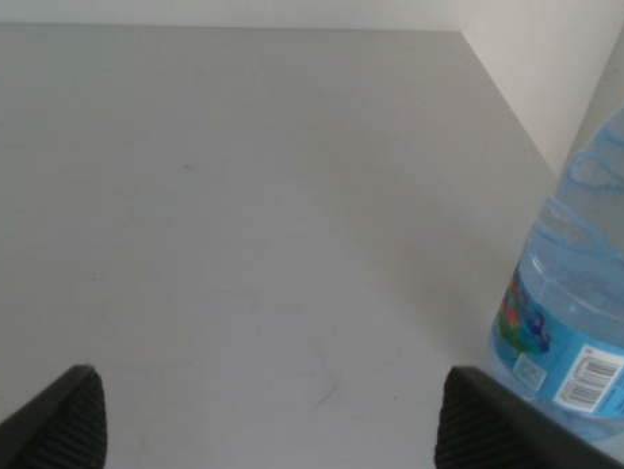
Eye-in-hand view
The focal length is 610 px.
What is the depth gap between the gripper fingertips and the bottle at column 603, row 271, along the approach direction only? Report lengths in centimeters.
8.0 cm
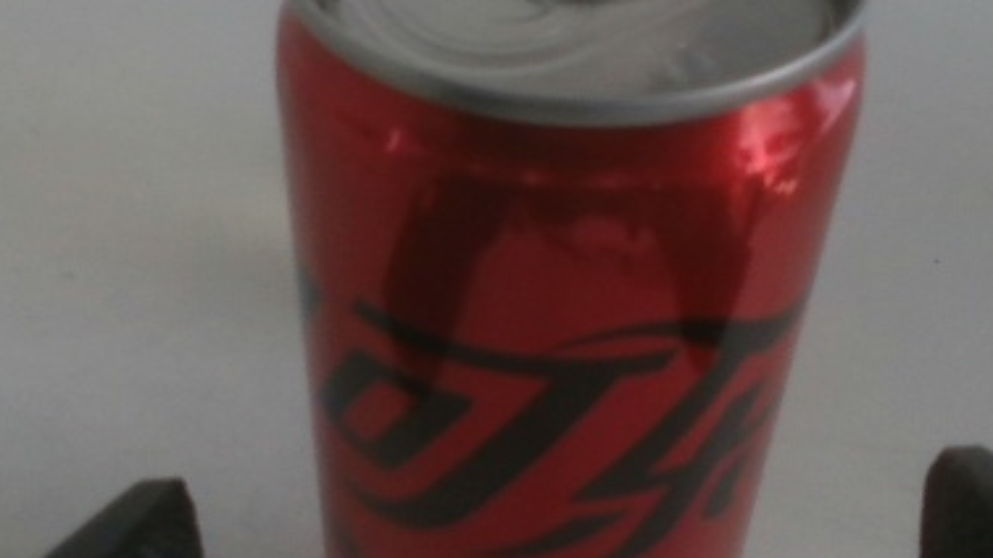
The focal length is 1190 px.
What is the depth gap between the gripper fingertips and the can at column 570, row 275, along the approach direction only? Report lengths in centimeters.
1.5 cm
